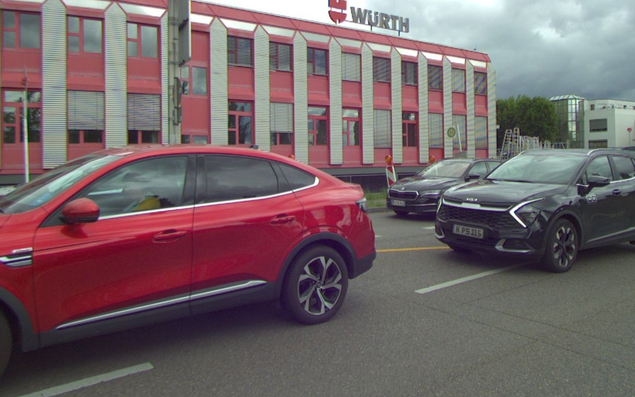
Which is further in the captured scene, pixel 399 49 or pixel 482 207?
pixel 399 49

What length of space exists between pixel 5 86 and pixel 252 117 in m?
9.64

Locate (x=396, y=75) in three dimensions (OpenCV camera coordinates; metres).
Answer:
(4.42, -6.60, 27.82)

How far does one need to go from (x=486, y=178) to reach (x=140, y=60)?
54.6ft

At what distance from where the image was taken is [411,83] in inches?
1129

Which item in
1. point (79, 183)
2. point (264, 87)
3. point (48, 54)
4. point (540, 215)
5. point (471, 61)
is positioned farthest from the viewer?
point (471, 61)

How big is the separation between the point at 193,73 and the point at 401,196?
16.4 meters

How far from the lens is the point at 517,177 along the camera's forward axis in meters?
7.63

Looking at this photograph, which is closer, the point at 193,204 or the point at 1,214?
the point at 1,214

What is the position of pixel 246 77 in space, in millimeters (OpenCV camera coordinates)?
(-3251, -5347, 22818)

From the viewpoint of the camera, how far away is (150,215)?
3.70m

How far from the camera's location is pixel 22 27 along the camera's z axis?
22075 mm

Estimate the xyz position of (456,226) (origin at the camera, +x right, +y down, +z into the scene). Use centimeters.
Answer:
(195, 38, 716)

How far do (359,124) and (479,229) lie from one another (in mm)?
20178

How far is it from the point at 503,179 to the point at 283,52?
21.1 meters

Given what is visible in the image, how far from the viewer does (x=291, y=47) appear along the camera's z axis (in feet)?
78.9

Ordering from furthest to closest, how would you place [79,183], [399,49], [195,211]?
[399,49]
[195,211]
[79,183]

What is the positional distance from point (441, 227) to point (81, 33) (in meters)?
22.0

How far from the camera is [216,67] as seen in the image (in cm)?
2181

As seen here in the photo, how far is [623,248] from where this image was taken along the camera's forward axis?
8346 millimetres

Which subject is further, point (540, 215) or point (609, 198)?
point (609, 198)

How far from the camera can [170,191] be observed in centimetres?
410

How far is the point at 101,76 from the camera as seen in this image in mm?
19514
